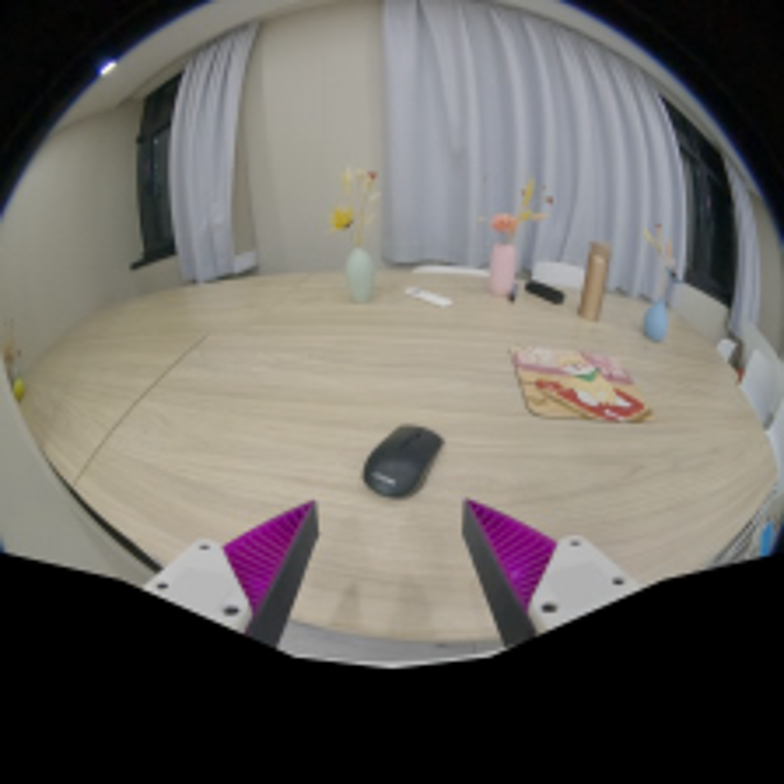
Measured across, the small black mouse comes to 6 cm.
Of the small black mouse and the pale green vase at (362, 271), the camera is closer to the small black mouse.
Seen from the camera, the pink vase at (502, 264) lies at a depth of 72 cm.
